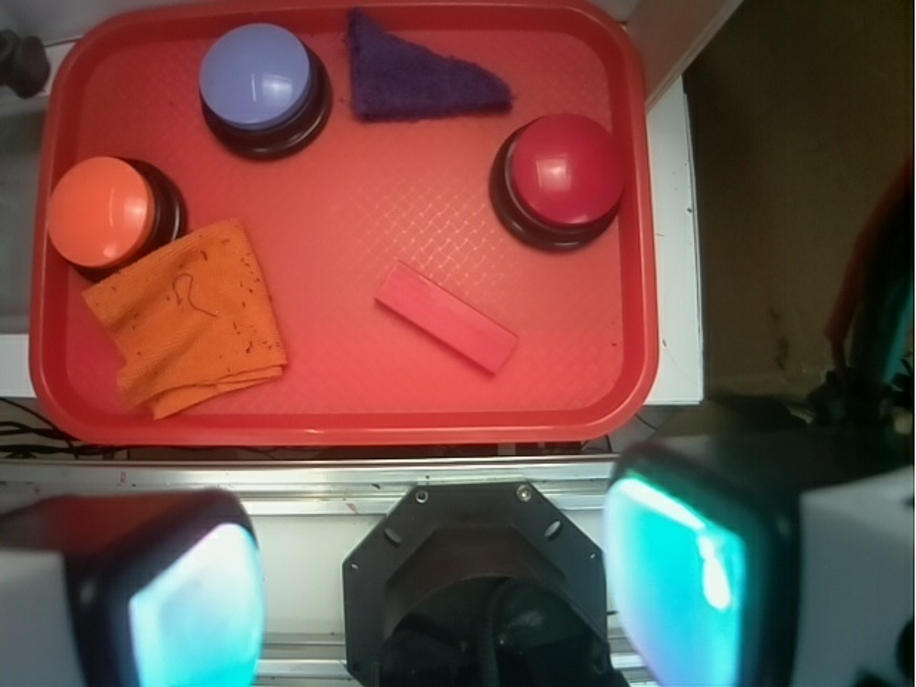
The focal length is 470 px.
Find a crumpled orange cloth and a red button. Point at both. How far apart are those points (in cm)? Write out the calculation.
Crumpled orange cloth: pixel (191, 314), depth ≈ 28.0 cm
Red button: pixel (561, 173), depth ≈ 27.3 cm
Offset across the image ≈ 23.5 cm
Depth offset = 28.0 − 27.3 = 0.7 cm
Straight-line distance = √(offset across the image² + depth offset²) = √(23.5² + 0.7²) = 23.5 cm
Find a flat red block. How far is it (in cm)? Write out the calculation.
Position in the image: (445, 317)
Opposite edges: (386, 279), (509, 358)
Size in pixels = √((509 − 386)² + (358 − 279)²) = 146 px
True size ≈ 9.0 cm
Depth = focal length × true size / size in pixels = 470 × 9.0 / 146 = 29.0 cm
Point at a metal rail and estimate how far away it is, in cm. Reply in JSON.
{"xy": [314, 481], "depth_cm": 27.4}
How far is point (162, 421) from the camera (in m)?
0.286
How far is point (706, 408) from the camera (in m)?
0.308
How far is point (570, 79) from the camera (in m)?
0.304
